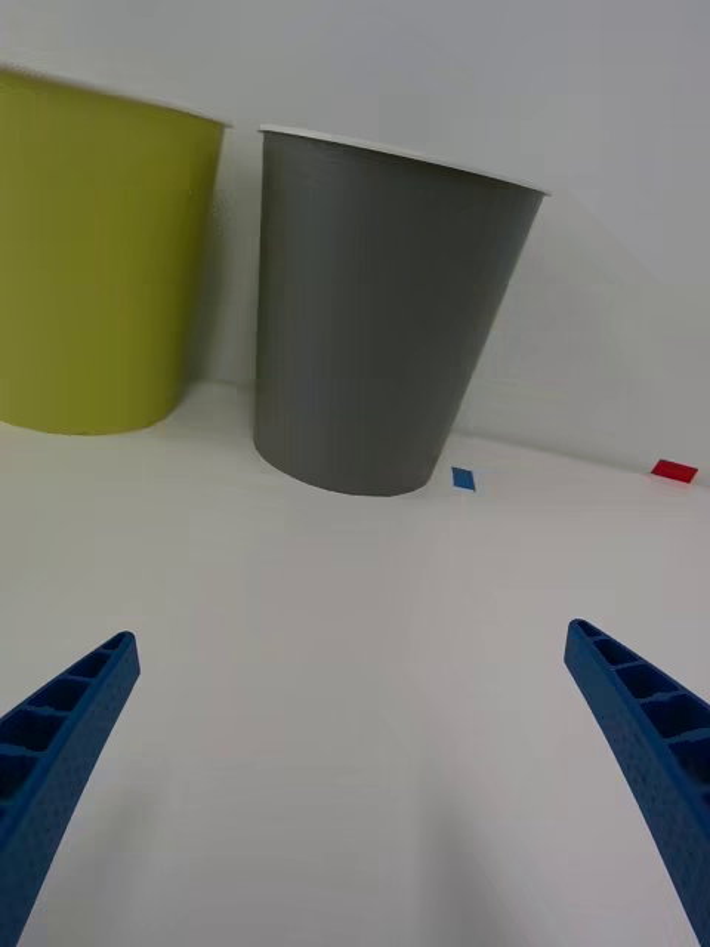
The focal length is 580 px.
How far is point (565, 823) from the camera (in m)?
0.232
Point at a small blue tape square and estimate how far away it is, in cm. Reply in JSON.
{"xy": [462, 478], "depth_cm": 50.4}
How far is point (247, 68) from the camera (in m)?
0.458
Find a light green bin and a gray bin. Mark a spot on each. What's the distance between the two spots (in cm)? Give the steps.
Light green bin: pixel (102, 231), depth ≈ 36.6 cm
Gray bin: pixel (376, 304), depth ≈ 36.7 cm
Gap in the image plane ≈ 18.0 cm
Depth gap = 36.7 − 36.6 = 0.1 cm
Total distance = √(gap in the image plane² + depth gap²) = √(18.0² + 0.1²) = 18.0 cm
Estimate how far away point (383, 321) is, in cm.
37.2
